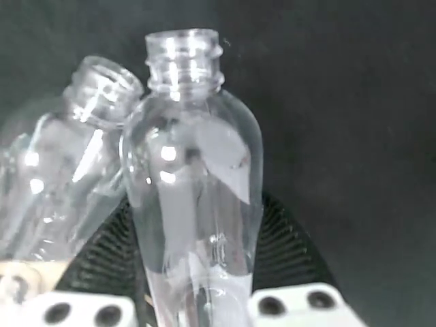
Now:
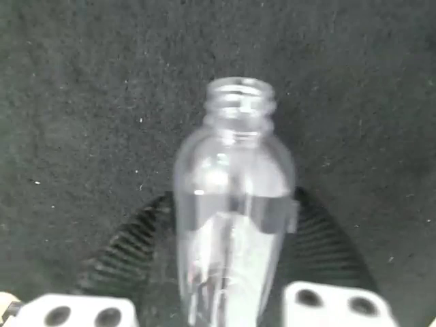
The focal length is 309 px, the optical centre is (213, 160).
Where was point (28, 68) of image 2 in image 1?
out of view
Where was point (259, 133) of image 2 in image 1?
moved
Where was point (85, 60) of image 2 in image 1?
out of view
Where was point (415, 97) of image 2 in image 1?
out of view
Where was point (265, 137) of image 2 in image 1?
moved
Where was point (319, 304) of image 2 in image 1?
on the gripper
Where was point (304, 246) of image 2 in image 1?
on the gripper
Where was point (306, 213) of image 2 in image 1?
on the gripper
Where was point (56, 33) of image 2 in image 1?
out of view
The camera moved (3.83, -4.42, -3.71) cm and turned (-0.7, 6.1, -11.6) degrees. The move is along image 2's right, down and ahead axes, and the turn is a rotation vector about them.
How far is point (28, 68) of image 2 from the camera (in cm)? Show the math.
Match in image 1: out of view, so can't triangulate
Estimated depth ~ 12.3 cm
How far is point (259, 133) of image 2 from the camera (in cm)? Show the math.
Match in image 1: it moved, so can't triangulate
Estimated depth ~ 12.1 cm
